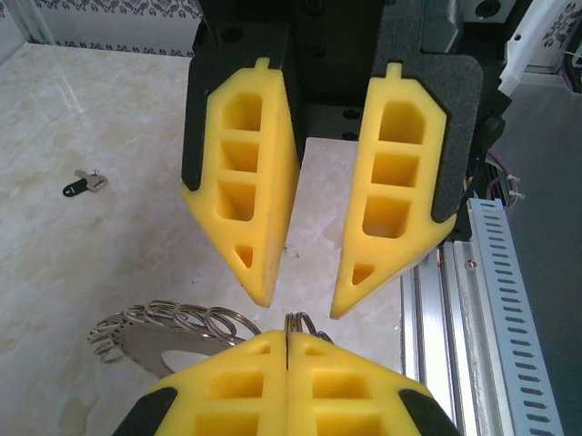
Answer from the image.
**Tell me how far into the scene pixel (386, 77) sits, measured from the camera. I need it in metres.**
0.087 metres

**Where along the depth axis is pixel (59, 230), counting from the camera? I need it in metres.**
0.420 metres

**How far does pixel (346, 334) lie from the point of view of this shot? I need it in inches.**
13.6 inches

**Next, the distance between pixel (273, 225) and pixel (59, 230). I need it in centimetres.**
41.3 centimetres

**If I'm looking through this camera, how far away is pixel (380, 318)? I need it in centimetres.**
35.6 centimetres

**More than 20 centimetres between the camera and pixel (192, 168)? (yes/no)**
no

